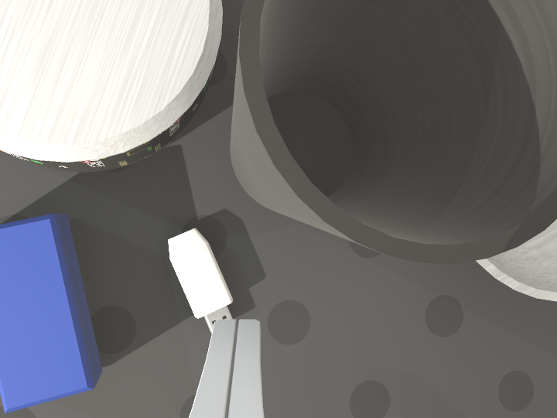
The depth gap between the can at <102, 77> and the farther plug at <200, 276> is 1.2 inches.
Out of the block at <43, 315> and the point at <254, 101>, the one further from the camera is the block at <43, 315>.
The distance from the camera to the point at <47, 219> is 5.6 inches.
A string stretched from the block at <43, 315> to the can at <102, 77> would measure 2.6 inches.
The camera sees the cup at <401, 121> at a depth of 5.8 inches.
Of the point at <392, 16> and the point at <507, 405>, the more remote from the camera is the point at <507, 405>.
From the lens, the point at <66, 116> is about 5.2 inches away.
